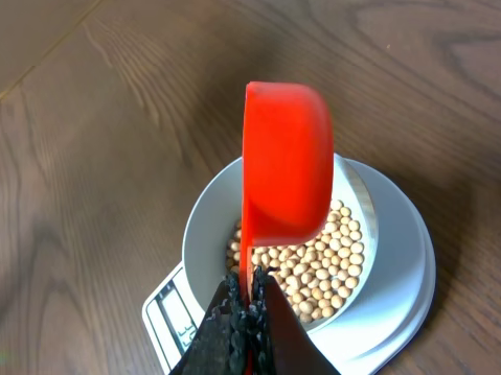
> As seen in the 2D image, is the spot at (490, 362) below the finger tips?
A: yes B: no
A
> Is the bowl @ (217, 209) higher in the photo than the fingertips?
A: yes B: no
A
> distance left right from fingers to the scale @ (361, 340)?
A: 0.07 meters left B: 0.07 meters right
B
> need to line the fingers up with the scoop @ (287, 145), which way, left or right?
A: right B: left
A
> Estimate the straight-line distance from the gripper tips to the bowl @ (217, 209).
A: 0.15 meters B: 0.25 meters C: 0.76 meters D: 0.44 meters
A
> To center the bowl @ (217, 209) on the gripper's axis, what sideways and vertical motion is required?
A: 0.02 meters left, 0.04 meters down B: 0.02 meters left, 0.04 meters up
A
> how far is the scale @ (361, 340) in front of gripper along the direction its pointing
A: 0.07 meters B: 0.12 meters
A
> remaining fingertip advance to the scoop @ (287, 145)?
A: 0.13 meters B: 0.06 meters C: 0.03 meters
C
